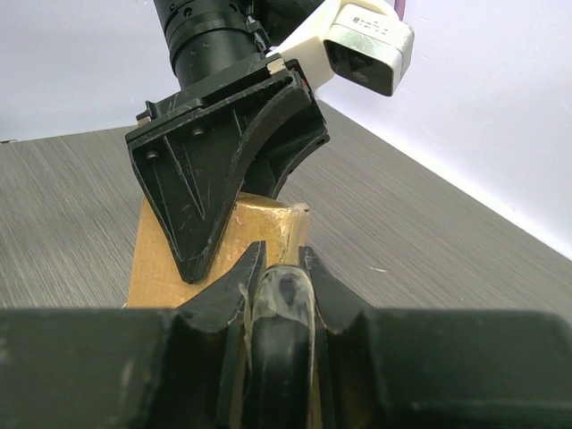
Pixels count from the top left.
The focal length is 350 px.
Which is at less depth: the spot at <345, 14> or the spot at <14, 229>?
A) the spot at <14, 229>
B) the spot at <345, 14>
B
Which is closer: the spot at <66, 120>, the spot at <55, 167>?
A) the spot at <66, 120>
B) the spot at <55, 167>
B
How far apart, point to point, are the spot at <450, 332> and the spot at <345, 14>?
A) 0.361 m
B) 0.179 m
B
the depth at the spot at <233, 125>?
A) 0.058 m
B) 0.101 m
C) 0.175 m
C
Quick one: depth of the spot at <549, 36>?
A) 0.365 m
B) 0.534 m
C) 0.780 m
B
How far are the spot at <55, 167> and the spot at <14, 229> from each other?
A) 0.335 m
B) 0.115 m
C) 0.197 m
D) 0.068 m
B
How far apart are the spot at <66, 120> and the spot at <233, 125> in real space, point to point?
A) 2.330 m
B) 1.105 m
C) 0.248 m
D) 0.524 m
D
I'd like the distance from the camera to the spot at <450, 332>.
A) 0.057 m
B) 0.033 m
C) 0.170 m
D) 0.098 m
B
